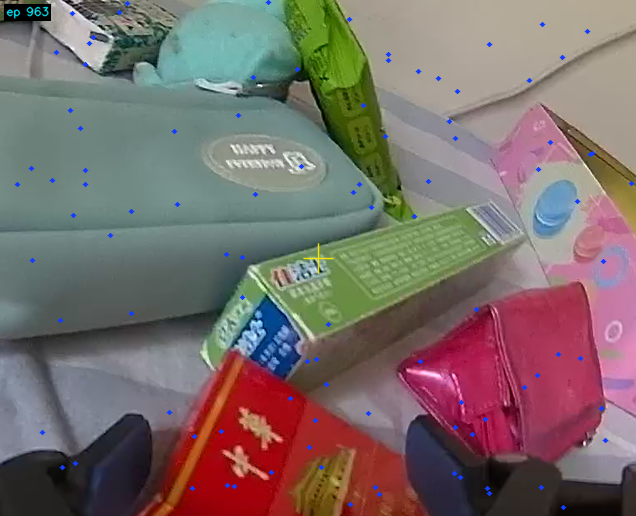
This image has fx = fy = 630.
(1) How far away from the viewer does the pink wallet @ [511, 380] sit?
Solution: 21.2 cm.
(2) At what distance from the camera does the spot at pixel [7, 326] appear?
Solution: 14.4 cm.
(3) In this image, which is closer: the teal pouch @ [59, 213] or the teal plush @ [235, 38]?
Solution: The teal pouch.
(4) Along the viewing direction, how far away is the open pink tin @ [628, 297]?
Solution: 32.9 cm.
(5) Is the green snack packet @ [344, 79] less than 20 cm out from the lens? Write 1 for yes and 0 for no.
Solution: 0
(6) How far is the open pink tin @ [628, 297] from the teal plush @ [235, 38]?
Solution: 25.4 cm.
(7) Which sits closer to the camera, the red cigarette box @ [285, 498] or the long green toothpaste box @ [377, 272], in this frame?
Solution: The red cigarette box.
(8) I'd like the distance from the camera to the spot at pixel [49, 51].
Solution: 27.7 cm.
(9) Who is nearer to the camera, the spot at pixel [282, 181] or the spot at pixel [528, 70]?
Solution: The spot at pixel [282, 181].
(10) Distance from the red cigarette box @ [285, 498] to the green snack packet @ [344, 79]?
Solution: 16.8 cm.
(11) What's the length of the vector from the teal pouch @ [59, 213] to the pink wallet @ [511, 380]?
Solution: 15.8 cm.
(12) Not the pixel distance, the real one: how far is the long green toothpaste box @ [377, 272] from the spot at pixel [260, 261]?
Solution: 4.2 cm.
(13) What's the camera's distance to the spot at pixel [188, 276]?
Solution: 18.0 cm.
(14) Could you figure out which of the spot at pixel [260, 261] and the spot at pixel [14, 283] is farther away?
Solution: The spot at pixel [260, 261].
